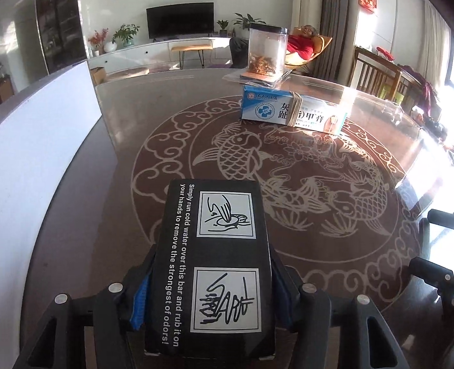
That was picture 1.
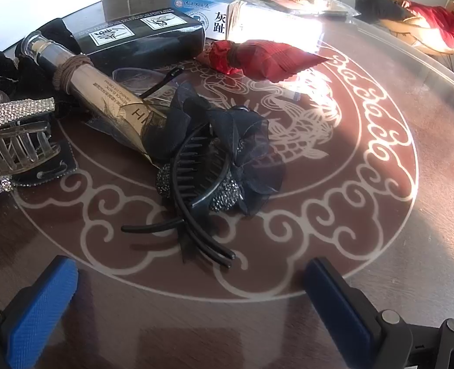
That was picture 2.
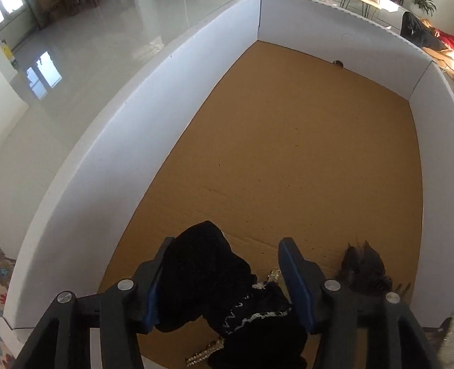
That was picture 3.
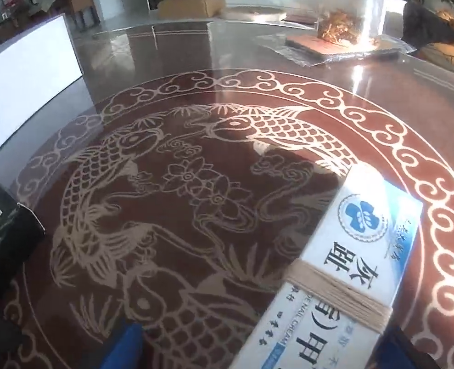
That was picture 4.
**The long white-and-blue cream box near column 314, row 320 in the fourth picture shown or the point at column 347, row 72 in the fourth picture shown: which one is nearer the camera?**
The long white-and-blue cream box near column 314, row 320 in the fourth picture shown is in front.

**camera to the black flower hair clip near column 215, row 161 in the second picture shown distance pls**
Roughly 11.9 centimeters from the viewpoint.

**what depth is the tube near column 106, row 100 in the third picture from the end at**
The camera is 13.1 centimeters from the tube near column 106, row 100 in the third picture from the end.

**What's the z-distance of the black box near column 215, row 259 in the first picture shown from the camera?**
Close to 8.7 centimeters.

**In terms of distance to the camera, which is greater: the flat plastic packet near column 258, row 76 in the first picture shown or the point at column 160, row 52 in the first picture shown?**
The point at column 160, row 52 in the first picture shown lies farther out.

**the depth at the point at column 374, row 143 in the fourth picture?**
17.9 centimeters, roughly.

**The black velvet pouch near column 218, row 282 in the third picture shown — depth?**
9.8 centimeters or so.

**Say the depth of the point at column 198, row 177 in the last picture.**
The point at column 198, row 177 in the last picture sits about 16.8 centimeters away.

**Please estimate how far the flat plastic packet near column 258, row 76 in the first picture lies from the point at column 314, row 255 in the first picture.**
They're about 35.8 centimeters apart.

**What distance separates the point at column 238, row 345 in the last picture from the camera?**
9.9 centimeters from the camera.

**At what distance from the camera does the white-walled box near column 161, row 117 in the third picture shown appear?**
I'd say 18.2 centimeters.

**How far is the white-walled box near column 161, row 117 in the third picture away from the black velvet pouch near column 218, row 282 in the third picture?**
Best guess: 14.5 centimeters.

